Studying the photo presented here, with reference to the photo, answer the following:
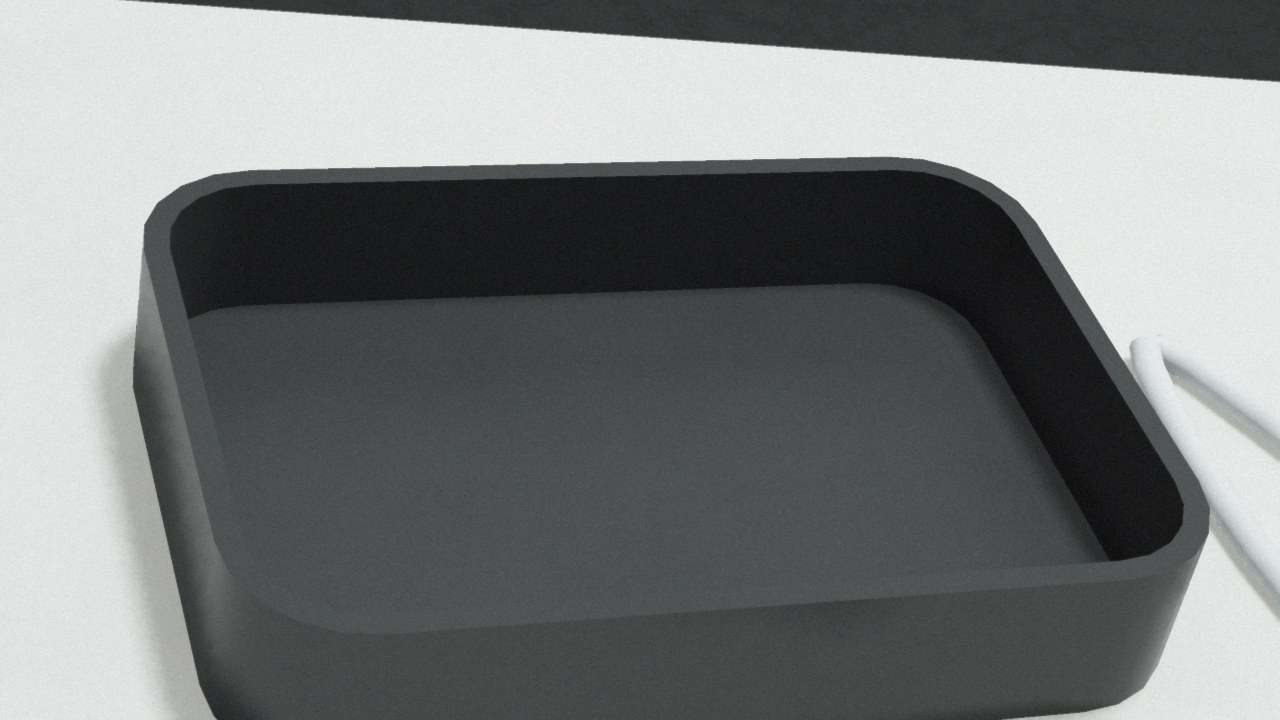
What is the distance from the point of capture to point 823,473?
1.521ft

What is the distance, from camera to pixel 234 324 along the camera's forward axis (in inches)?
18.43

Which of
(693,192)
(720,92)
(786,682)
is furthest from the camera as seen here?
(720,92)

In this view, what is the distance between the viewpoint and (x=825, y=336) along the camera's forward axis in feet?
1.617

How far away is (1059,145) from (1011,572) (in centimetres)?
16.6

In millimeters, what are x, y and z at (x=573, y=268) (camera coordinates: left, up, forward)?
(11, 15, 487)

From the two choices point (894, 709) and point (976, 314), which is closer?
point (894, 709)

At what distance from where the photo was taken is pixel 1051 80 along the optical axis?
57.9 cm

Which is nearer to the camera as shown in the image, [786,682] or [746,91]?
[786,682]

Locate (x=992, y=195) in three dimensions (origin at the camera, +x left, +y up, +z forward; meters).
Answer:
(-0.060, 0.028, 0.491)

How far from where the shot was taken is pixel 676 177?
48.0cm

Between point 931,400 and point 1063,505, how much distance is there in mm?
31

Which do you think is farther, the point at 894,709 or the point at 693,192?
the point at 693,192

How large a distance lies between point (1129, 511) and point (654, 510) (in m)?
0.075

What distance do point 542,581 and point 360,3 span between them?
171.1 centimetres

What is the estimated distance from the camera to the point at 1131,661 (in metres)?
0.431

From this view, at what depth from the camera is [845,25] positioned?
7.216 feet

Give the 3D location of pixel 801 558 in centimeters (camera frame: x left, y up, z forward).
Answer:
(-2.5, -3.1, 44.6)

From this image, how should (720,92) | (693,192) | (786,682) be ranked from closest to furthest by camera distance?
(786,682) < (693,192) < (720,92)

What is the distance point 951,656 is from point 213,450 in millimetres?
110

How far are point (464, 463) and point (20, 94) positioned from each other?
4.84 inches

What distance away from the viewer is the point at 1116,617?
1.384 feet

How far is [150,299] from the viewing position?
0.435 m
